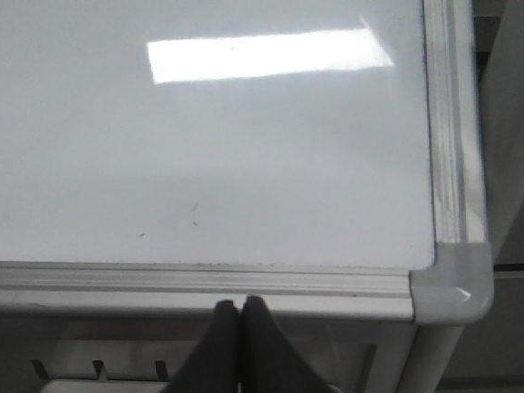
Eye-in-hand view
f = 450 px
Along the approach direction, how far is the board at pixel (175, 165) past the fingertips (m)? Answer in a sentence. For the fingertips to be even with the board at pixel (175, 165), the arm must advance 0.087 m.
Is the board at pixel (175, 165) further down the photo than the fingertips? No.
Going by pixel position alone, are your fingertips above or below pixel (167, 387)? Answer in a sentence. In the image, the fingertips are above pixel (167, 387).
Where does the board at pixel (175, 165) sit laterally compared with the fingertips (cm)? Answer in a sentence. The sideways correction needed to align the end effector with the board at pixel (175, 165) is 2.8 cm left.
